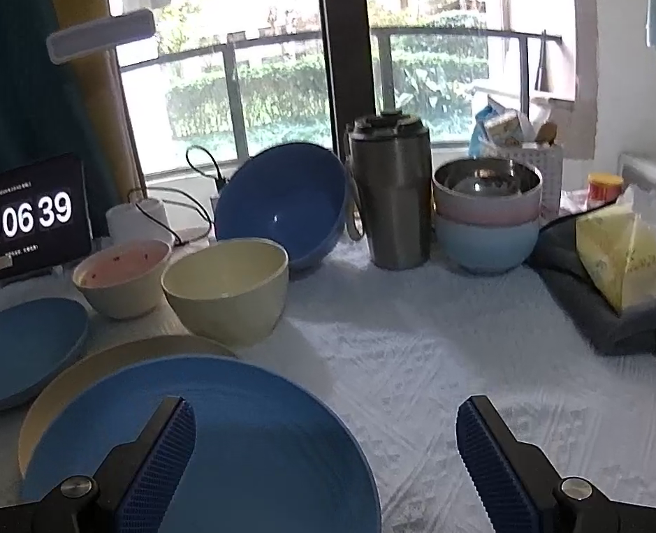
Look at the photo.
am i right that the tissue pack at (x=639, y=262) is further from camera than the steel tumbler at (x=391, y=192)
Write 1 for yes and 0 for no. 0
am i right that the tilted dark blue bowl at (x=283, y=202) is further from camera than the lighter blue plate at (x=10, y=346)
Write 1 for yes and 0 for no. 1
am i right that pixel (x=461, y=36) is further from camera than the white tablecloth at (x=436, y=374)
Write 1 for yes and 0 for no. 1
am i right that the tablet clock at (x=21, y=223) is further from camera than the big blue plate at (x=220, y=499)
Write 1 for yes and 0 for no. 1
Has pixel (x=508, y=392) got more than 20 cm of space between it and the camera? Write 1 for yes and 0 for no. 1
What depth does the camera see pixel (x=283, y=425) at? 24.0 cm
